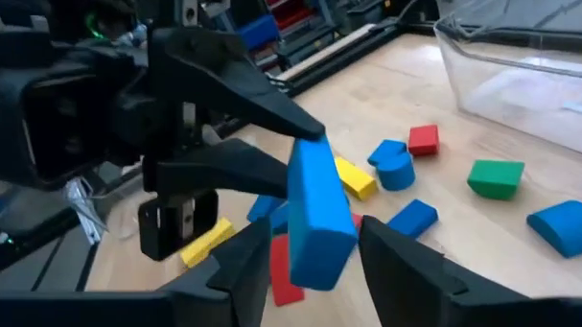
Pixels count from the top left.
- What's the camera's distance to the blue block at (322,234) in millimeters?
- About 86 mm.
